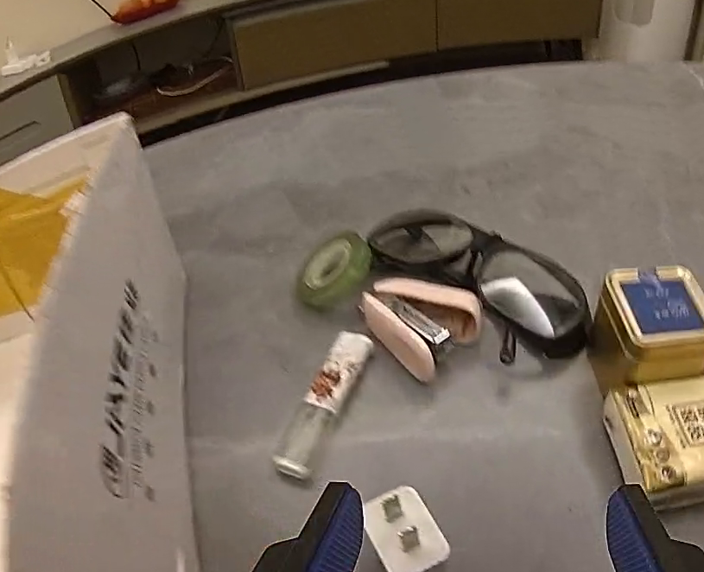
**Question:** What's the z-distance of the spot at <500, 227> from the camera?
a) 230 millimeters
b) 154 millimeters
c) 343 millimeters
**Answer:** c

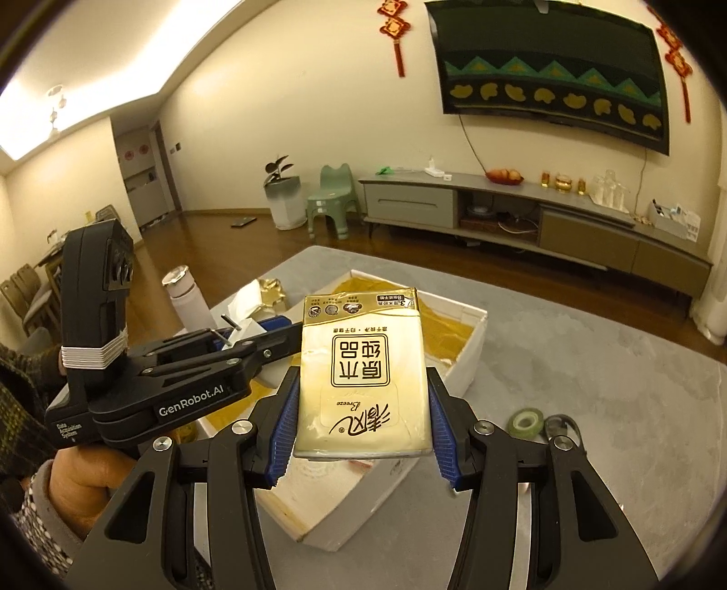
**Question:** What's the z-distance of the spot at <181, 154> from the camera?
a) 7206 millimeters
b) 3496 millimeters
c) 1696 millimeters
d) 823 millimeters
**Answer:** b

